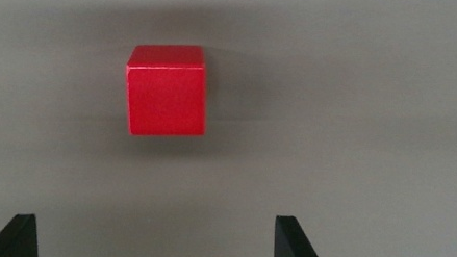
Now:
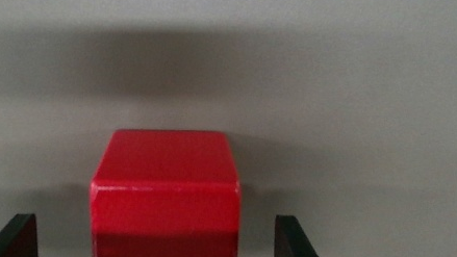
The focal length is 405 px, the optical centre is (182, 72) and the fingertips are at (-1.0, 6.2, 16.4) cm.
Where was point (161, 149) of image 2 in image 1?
[164, 53]
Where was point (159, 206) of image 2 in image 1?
[162, 77]
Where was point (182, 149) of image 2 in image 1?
[176, 53]
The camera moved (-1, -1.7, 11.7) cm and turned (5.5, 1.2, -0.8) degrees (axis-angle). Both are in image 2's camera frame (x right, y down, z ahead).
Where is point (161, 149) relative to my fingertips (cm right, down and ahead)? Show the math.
In image 1: (164, 53)
Lens distortion: small
With the camera's turn undone = (164, 53) rotated by (-5.5, -1.2, 0.8) degrees = (155, 92)
Shift in y = 92 − 149 = -57 px
Pixels from centre = 92 − 72 = 20 px
Depth = (focal length × move down − pixels from centre × move ahead) ÷ shift = (405 × (-1.7) − 20 × 11.7) ÷ (-57) = (-688.5 − 234) ÷ (-57) = -922.5 ÷ (-57) = 16.2 cm
Right of the camera = (x − centre x) × depth ÷ focal length = (161 − 182) × 16.2 ÷ 405 = -0.8 cm
Down from the camera = (y − centre y) × depth ÷ focal length = (149 − 72) × 16.2 ÷ 405 = 3.1 cm
From the fingertips = (right, down, depth) − fingertips = (-0.8, 3.1, 16.2) − (-1.0, 6.2, 16.4) = (0.2, -3.1, -0.2) cm
Between the fingers? no
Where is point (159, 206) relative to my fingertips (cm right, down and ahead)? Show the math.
In image 1: (162, 77)
Lens distortion: small
With the camera's turn undone = (162, 77) rotated by (-5.5, -1.2, 0.8) degrees = (153, 116)
Shift in y = 116 − 206 = -90 px
Pixels from centre = 116 − 72 = 44 px
Depth = (focal length × move down − pixels from centre × move ahead) ÷ shift = (405 × (-1.7) − 44 × 11.7) ÷ (-90) = (-688.5 − 514.8) ÷ (-90) = -1203.3 ÷ (-90) = 13.4 cm
Right of the camera = (x − centre x) × depth ÷ focal length = (159 − 182) × 13.4 ÷ 405 = -0.8 cm
Down from the camera = (y − centre y) × depth ÷ focal length = (206 − 72) × 13.4 ÷ 405 = 4.4 cm
From the fingertips = (right, down, depth) − fingertips = (-0.8, 4.4, 13.4) − (-1.0, 6.2, 16.4) = (0.2, -1.8, -3.0) cm
Between the fingers? no
